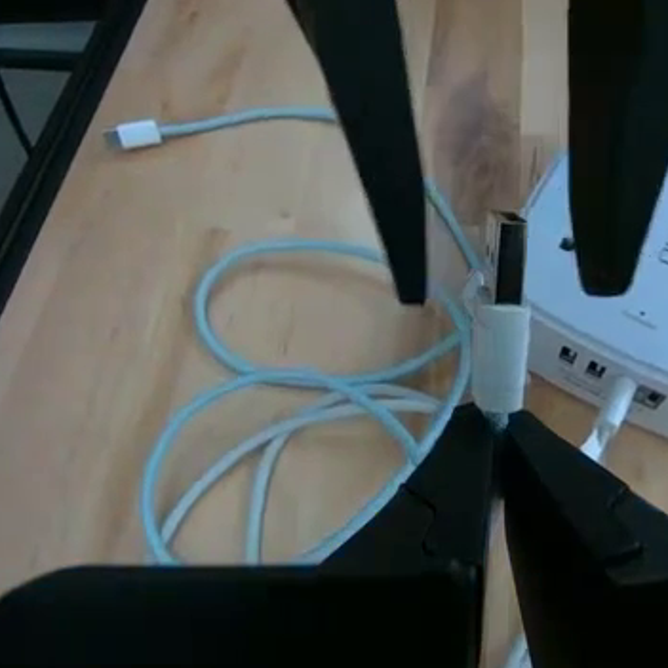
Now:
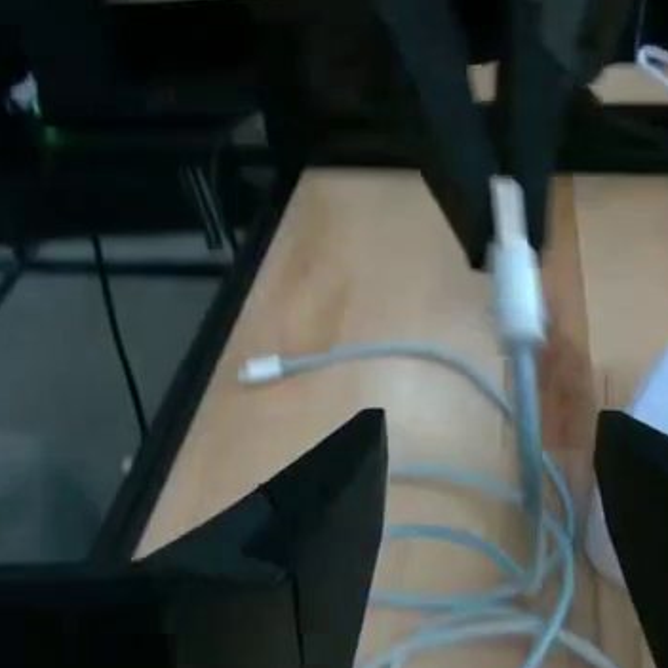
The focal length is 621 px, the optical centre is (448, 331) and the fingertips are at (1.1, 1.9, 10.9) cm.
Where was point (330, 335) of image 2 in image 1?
[222, 98]
